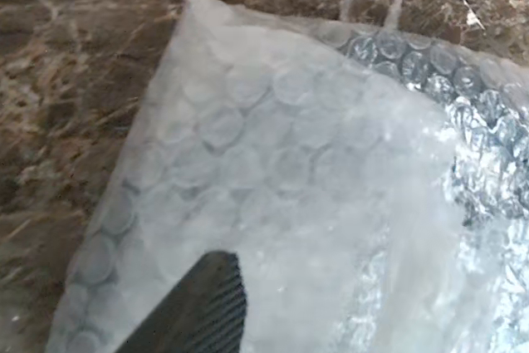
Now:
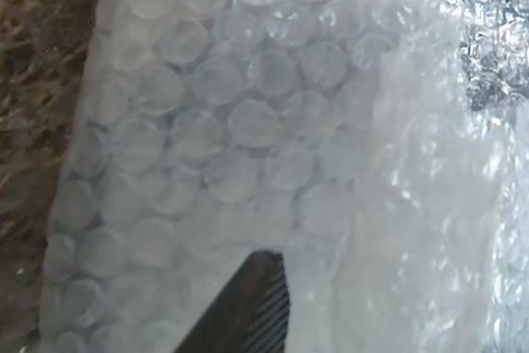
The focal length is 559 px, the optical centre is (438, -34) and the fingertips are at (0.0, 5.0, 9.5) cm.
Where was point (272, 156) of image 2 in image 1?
[273, 243]
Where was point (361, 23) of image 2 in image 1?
[373, 133]
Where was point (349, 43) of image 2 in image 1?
[359, 149]
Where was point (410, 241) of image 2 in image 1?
[382, 338]
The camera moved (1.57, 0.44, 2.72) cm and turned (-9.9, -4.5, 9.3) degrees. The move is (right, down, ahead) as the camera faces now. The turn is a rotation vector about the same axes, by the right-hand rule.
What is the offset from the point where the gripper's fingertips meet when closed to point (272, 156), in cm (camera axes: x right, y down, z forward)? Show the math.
Same point in image 1: (273, 243)
Lens distortion: small
Corrected for the turn = (273, 243) rotated by (9.9, 4.5, -9.3) degrees = (364, 145)
Shift in x = 364 - 272 = 92 px
Pixels from centre = 364 - 438 = -74 px
Depth = (focal length × move right - pixels from centre × move ahead) / shift = (559 × 1.57 - (-74) × 2.72) / 92 = (877.63 - (-201.28)) / 92 = 1078.91 / 92 = 11.7 cm
Right of the camera ≈ -3.5 cm
Down from the camera ≈ 3.7 cm
Offset = (right, down, depth) - fingertips = (-3.5, 3.7, 11.7) - (0.0, 5.0, 9.5) = (-3.5, -1.3, 2.2) cm
Between the fingers? no
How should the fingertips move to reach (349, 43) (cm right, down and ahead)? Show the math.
Same point in image 1: (359, 149)
Lens distortion: small
Corrected for the turn = (359, 149) rotated by (9.9, 4.5, -9.3) degrees = (427, 53)
Shift in x = 427 - 349 = 78 px
Pixels from centre = 427 - 438 = -11 px
Depth = (focal length × move right - pixels from centre × move ahead) / shift = (559 × 1.57 - (-11) × 2.72) / 78 = (877.63 - (-29.92)) / 78 = 907.55 / 78 = 11.6 cm
Right of the camera = (x - centre x) × depth / focal length = (349 - 438) × 11.6 / 559 = -1.8 cm
Down from the camera = (y - centre y) × depth / focal length = (43 - (-34)) × 11.6 / 559 = 1.6 cm
Offset = (right, down, depth) - fingertips = (-1.8, 1.6, 11.6) - (0.0, 5.0, 9.5) = (-1.8, -3.4, 2.1) cm
Between the fingers? no
